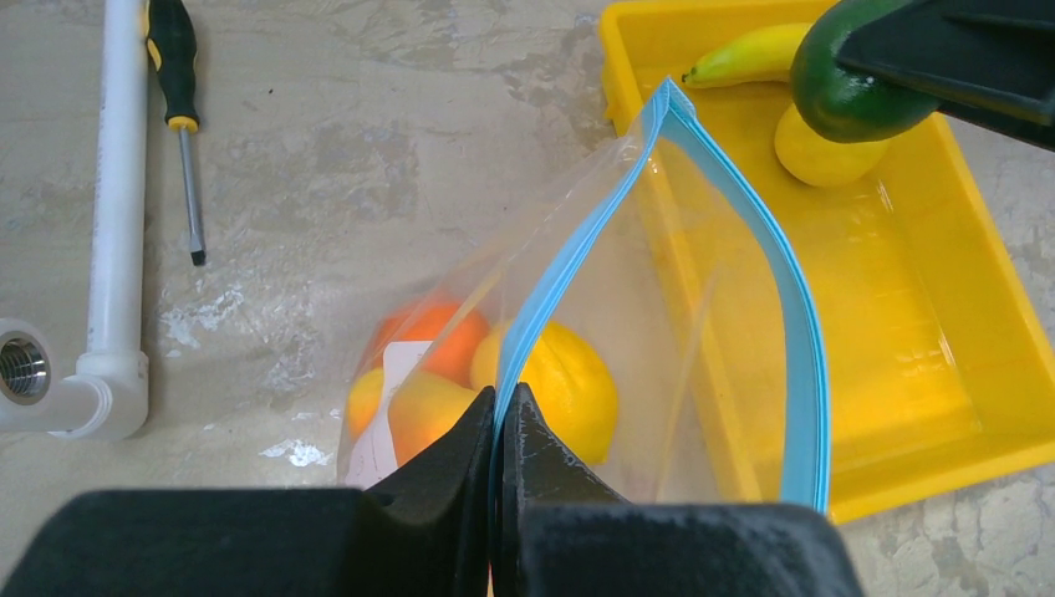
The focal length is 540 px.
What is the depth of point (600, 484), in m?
0.08
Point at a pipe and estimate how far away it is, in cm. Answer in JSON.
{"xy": [90, 404], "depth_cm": 27.1}
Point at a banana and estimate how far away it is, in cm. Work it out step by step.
Position in the image: (753, 59)
Edge pixels: (745, 33), (749, 81)
Apparent size = √((749 − 745)² + (81 − 33)²) = 48 px
True size ≈ 3.4 cm
Depth = focal length × true size / apparent size = 540 × 3.4 / 48 = 38.2 cm
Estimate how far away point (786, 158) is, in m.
0.40
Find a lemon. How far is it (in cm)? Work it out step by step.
Position in the image: (825, 162)
Edge pixels: (775, 134), (869, 170)
Apparent size = √((869 − 775)² + (170 − 134)²) = 101 px
True size ≈ 7.4 cm
Depth = focal length × true size / apparent size = 540 × 7.4 / 101 = 39.6 cm
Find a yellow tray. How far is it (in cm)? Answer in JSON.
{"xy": [936, 342], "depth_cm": 41.3}
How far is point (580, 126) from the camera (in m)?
0.42
